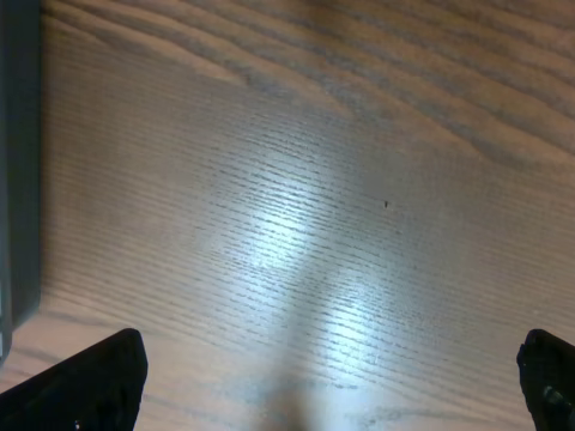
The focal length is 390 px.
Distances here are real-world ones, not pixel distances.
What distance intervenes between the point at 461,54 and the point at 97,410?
20.2cm

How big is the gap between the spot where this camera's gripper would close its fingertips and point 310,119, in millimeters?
144

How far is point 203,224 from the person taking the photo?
0.246 metres

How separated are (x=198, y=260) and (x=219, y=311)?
0.040 m

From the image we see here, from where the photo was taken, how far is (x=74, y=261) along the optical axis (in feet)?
0.892

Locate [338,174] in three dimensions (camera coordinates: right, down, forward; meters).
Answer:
(0.029, -0.023, 0.219)

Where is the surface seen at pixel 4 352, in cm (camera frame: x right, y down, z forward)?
(-16.6, 8.1, 24.7)

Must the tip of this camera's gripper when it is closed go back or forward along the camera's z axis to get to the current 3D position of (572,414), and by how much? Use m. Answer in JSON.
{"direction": "back", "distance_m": 0.028}

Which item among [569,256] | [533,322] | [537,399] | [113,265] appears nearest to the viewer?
[537,399]

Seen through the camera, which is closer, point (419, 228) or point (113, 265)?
point (419, 228)

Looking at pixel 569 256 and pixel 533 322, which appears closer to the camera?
pixel 569 256

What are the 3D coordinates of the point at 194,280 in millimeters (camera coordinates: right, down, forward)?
(-60, 43, 263)

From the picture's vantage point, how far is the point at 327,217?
23.0cm

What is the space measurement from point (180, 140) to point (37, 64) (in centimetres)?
8.2

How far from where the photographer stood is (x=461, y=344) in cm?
24.9

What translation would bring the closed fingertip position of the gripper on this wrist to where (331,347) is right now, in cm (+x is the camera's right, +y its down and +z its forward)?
(2.1, 5.7, 17.2)

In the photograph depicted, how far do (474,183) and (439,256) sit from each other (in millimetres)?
49

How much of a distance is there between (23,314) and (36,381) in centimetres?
22.4

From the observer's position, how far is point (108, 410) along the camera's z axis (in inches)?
3.57

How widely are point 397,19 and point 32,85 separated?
191 mm

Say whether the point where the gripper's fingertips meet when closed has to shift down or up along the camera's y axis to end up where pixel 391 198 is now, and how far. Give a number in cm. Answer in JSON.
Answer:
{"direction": "up", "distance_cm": 4.4}

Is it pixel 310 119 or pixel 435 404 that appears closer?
pixel 310 119

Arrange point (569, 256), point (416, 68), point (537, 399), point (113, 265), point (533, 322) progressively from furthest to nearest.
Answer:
point (113, 265) → point (533, 322) → point (569, 256) → point (416, 68) → point (537, 399)

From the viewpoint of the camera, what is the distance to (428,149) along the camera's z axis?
205 mm

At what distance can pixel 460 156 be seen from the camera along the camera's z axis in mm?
204

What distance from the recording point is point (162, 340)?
28.8 centimetres

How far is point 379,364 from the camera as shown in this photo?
0.871ft
